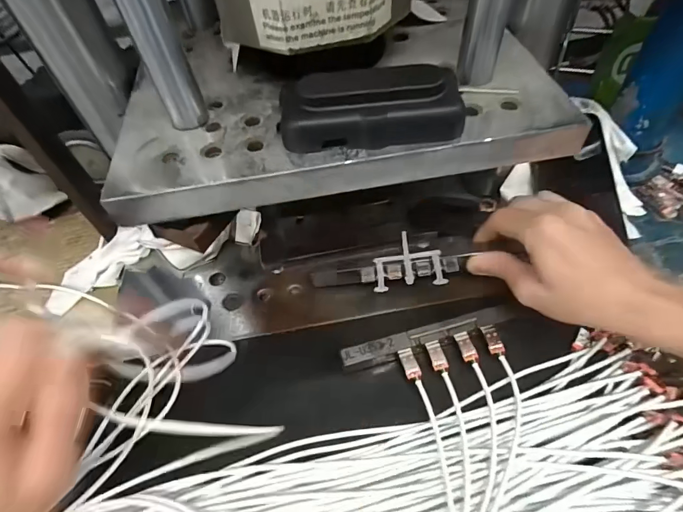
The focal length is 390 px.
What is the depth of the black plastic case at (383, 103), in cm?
22.5
